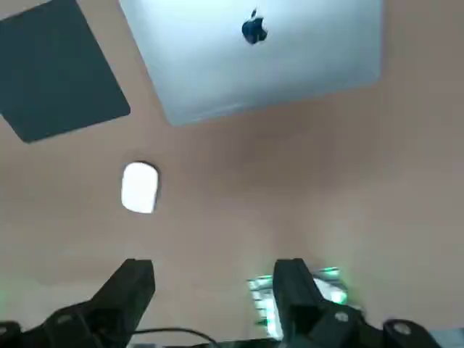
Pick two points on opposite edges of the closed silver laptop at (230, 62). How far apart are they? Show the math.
True size ≈ 31.2 cm
Edge pixels: (144, 62), (380, 62)
Apparent size = 380 − 144 = 236 px
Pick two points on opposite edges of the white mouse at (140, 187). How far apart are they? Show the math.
True size ≈ 6.6 cm
Edge pixels: (121, 186), (159, 188)
Apparent size = √((159 − 121)² + (188 − 186)²) = 38 px
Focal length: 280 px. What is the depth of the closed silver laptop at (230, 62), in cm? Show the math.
Distance = focal length × true size / apparent size = 280 × 31.2 / 236 = 37.0 cm
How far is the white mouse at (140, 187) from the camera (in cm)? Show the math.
Distance = focal length × true size / apparent size = 280 × 6.6 / 38 = 48.6 cm
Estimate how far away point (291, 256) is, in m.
0.585
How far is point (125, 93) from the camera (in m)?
0.414
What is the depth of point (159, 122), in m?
0.435
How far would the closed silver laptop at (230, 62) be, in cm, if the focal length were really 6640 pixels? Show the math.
Distance = focal length × true size / apparent size = 6640 × 31.2 / 236 = 877.8 cm
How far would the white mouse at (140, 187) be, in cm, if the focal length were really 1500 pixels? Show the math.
Distance = focal length × true size / apparent size = 1500 × 6.6 / 38 = 260.5 cm
